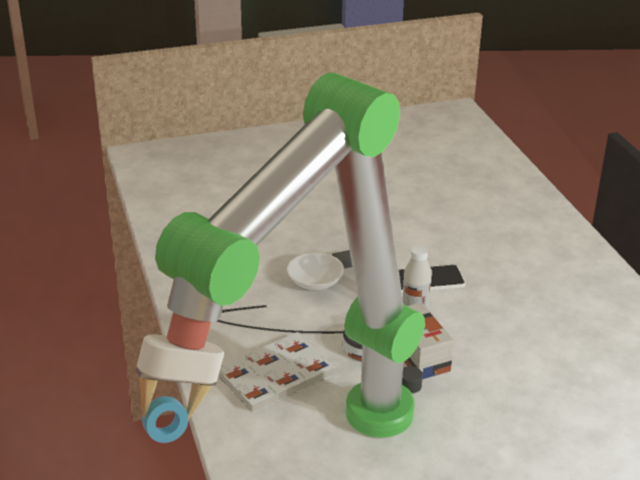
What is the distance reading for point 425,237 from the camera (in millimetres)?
2279

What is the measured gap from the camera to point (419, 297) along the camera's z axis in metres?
1.998

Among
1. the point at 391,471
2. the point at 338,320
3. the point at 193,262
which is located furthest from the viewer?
the point at 338,320

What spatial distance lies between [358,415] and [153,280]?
0.569m

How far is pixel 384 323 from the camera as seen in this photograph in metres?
1.673

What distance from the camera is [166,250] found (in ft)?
4.319

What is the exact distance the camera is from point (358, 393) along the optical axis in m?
1.824

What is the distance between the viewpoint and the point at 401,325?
1667mm

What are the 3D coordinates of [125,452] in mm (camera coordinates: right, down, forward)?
(-525, 574, 2967)

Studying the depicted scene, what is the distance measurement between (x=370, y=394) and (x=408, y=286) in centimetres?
28.8

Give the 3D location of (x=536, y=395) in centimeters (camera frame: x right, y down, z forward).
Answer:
(37.0, 26.5, 187.6)

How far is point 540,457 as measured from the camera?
5.753ft

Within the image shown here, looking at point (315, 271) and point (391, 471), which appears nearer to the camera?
point (391, 471)

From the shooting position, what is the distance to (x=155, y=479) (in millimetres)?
2886

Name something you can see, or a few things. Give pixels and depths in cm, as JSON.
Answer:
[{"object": "bowl", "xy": [315, 270], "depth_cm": 216.8}]

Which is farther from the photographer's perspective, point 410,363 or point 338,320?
point 338,320

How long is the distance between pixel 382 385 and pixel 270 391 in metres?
0.209

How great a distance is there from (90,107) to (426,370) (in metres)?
3.097
